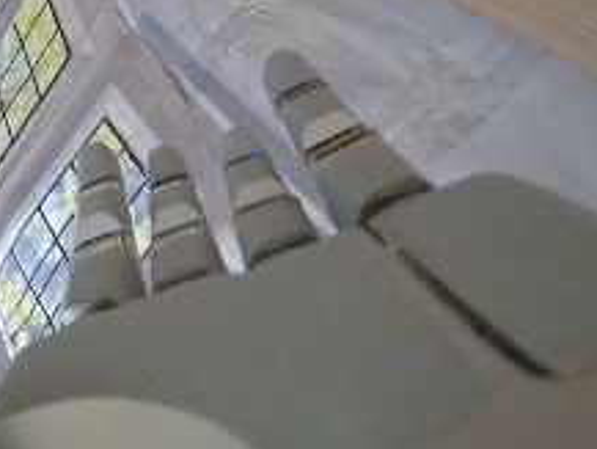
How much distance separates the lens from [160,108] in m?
0.668

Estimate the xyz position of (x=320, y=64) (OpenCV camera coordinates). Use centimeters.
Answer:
(1.7, -14.2, 61.1)

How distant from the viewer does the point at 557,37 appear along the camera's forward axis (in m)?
0.512

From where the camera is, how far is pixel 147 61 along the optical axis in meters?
0.688

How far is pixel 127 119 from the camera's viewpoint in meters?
0.685

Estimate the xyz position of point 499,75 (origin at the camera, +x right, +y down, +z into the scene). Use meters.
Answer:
(0.151, -0.114, 0.555)

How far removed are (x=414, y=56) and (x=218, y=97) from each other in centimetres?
18.9

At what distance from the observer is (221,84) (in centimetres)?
64.5

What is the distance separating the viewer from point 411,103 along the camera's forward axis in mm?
573

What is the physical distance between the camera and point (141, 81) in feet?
2.252

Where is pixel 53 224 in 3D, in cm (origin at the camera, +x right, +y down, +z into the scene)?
(-29.3, 0.4, 70.1)

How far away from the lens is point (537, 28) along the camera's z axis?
1.701 ft

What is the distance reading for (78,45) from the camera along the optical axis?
0.746 meters
